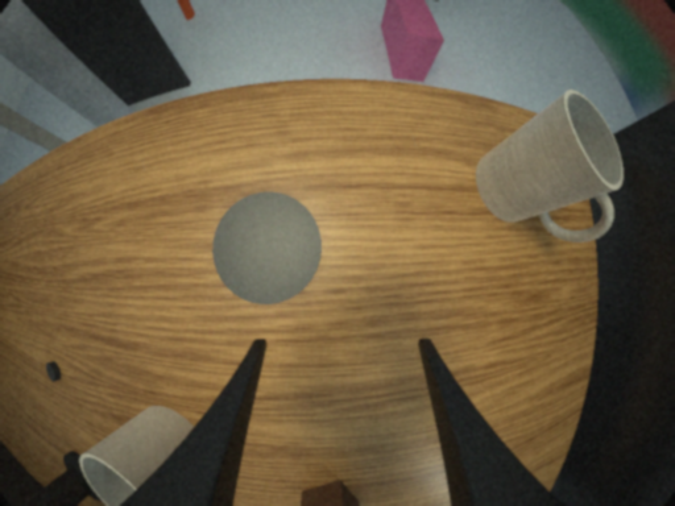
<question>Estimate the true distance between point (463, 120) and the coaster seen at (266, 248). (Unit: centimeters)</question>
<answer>21.8</answer>
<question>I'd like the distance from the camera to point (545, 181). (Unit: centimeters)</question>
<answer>12.6</answer>
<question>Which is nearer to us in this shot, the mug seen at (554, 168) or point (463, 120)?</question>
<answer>mug seen at (554, 168)</answer>
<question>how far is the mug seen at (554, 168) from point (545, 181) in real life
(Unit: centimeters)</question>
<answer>1.4</answer>
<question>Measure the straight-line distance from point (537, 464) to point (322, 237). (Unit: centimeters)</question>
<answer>39.9</answer>
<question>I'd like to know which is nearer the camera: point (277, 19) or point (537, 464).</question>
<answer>point (537, 464)</answer>
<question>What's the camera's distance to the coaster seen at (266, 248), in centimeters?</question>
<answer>18.5</answer>
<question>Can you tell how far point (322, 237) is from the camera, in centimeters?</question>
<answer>19.2</answer>
